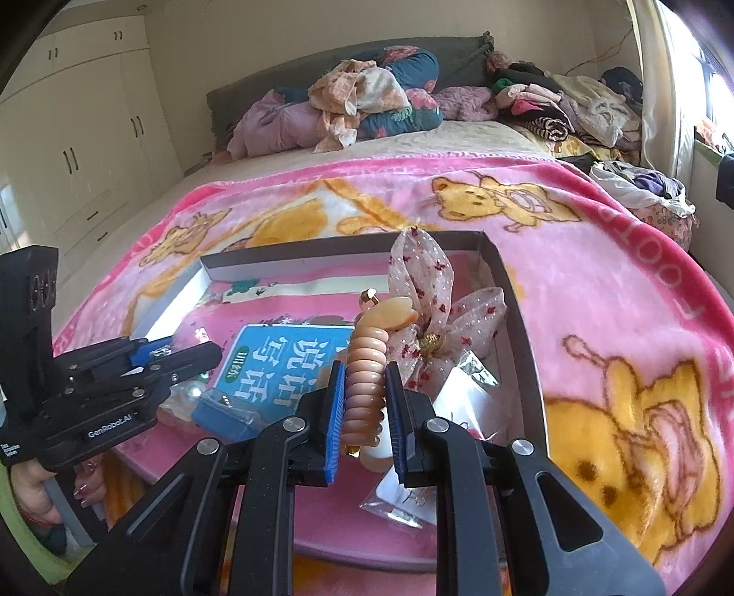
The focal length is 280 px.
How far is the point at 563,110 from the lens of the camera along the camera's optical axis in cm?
89.1

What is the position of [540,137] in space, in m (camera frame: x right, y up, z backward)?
(0.836, 0.778, -0.977)

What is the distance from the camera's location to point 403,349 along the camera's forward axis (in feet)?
0.418

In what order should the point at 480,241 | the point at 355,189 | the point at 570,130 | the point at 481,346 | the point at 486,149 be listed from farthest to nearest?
the point at 570,130 → the point at 486,149 → the point at 355,189 → the point at 480,241 → the point at 481,346

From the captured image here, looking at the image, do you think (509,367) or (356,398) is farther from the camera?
(509,367)

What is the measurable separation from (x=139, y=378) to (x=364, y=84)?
1.142m

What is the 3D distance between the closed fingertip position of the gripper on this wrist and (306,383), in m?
0.061

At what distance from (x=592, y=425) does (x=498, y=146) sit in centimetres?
79.8

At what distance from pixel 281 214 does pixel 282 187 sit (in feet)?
0.401

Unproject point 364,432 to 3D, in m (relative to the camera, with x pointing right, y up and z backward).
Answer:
(0.000, -0.049, -0.098)

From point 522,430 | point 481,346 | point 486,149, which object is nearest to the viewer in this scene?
point 522,430

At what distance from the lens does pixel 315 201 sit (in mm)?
437

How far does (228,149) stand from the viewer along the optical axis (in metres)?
1.353

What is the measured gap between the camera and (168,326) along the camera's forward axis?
0.771 feet

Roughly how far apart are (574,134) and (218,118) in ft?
8.005

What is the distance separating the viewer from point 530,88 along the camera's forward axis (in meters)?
0.909

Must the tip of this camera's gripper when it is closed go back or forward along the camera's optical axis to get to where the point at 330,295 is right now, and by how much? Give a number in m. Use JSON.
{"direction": "forward", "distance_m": 0.111}

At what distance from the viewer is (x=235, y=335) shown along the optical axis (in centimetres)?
21.9

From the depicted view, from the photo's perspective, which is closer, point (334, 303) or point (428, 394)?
point (428, 394)

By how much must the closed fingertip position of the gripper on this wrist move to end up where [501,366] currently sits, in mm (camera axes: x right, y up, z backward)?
(79, -1, -19)

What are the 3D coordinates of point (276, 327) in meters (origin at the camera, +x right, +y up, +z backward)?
(-0.070, -0.021, -0.217)

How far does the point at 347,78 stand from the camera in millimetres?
848

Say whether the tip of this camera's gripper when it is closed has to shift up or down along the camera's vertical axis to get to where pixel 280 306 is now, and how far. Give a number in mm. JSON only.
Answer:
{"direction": "up", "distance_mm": 32}

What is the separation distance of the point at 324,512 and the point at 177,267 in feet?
1.306

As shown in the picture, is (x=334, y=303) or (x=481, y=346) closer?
(x=481, y=346)

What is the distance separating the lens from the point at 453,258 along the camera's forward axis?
230 millimetres

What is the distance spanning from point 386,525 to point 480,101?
5.309 feet
